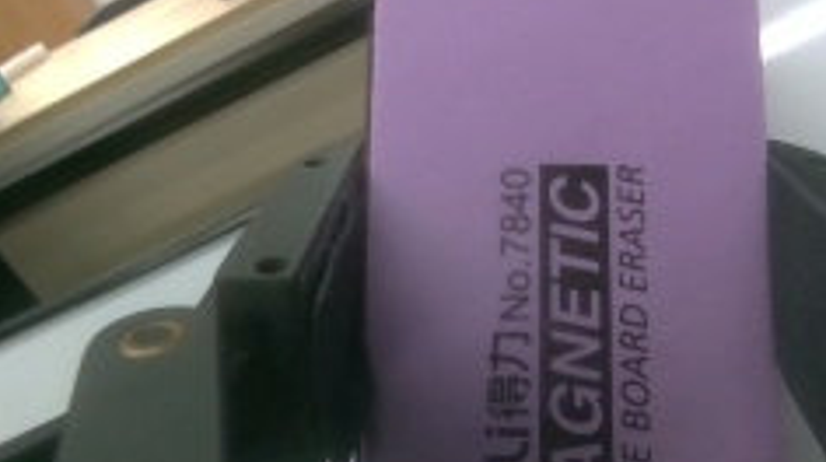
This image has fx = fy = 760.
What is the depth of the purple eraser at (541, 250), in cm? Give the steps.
Real size: about 4.5 cm
Edge pixels: (369, 250), (764, 250)
Size in the image = 764 - 369 = 395 px
Distance = focal length * real size / size in the image = 760 * 4.5 / 395 = 8.7 cm
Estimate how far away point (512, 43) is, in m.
0.090
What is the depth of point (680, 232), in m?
0.086
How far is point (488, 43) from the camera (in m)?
0.091
